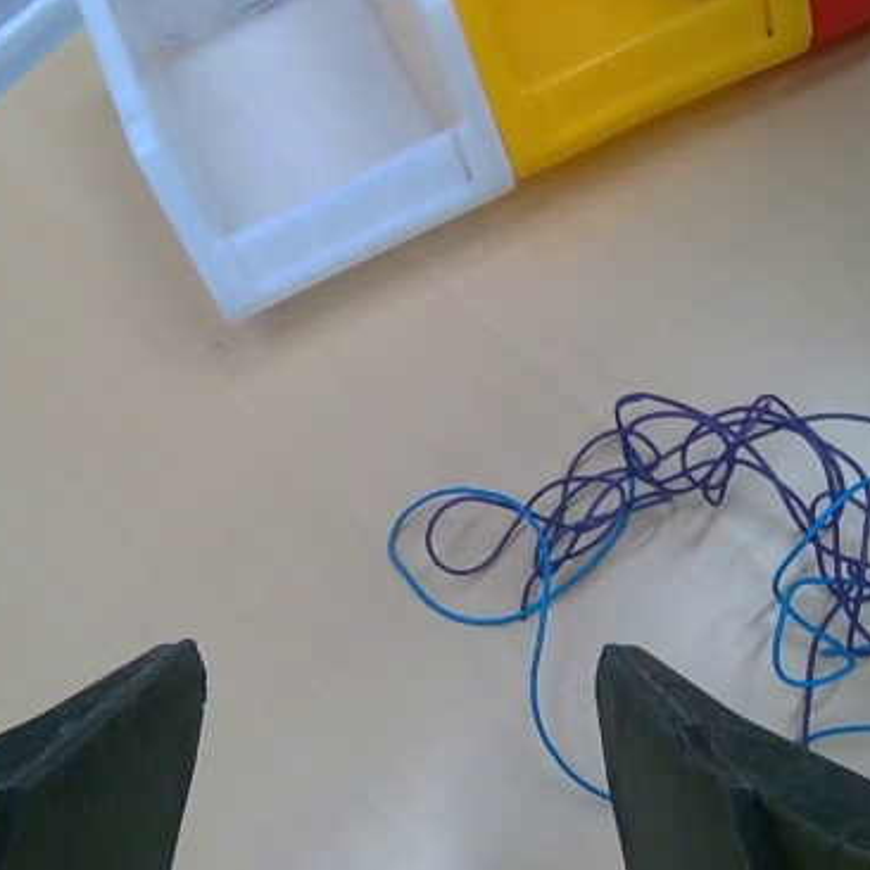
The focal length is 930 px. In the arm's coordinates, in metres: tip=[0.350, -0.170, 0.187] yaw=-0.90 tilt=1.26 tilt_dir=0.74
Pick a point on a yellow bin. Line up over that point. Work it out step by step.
Yellow bin: at (640, 41)
Spot straight below the gripper: (522, 789)
Error right in the image ≈ 0.059 m
Error up in the image ≈ 0.252 m
Image right, in the arm's axes = (cos(yaw), sin(yaw)) = (cos(-0.90), sin(-0.90)) = (0.622, -0.783)
Image up, in the arm's axes = (-sin(yaw), cos(yaw)) = (0.783, 0.622)
Move = error right × image right + error up × image up = 0.059 × (0.622, -0.783) + 0.252 × (0.783, 0.622) = (0.234, 0.111) m
Goal = tip + move = (0.350, -0.170) + (0.234, 0.111) = (0.584, -0.059) m
Distance to move = √(0.234² + 0.111²) = 0.259 m
Lined up before the move (within 0.02 m)? 0.259 ≥ 0.02, so no
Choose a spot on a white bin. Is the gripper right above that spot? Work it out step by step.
White bin: at (307, 117)
Spot straight below the gripper: (522, 789)
Error right in the image ≈ -0.081 m
Error up in the image ≈ 0.286 m
Image right, in the arm's axes = (cos(yaw), sin(yaw)) = (cos(-0.90), sin(-0.90)) = (0.622, -0.783)
Image up, in the arm's axes = (-sin(yaw), cos(yaw)) = (0.783, 0.622)
Move = error right × image right + error up × image up = -0.081 × (0.622, -0.783) + 0.286 × (0.783, 0.622) = (0.174, 0.241) m
Goal = tip + move = (0.350, -0.170) + (0.174, 0.241) = (0.524, 0.071) m
Distance to move = √(0.174² + 0.241²) = 0.297 m
Lined up (within 0.02 m)? 0.297 ≥ 0.02, so no
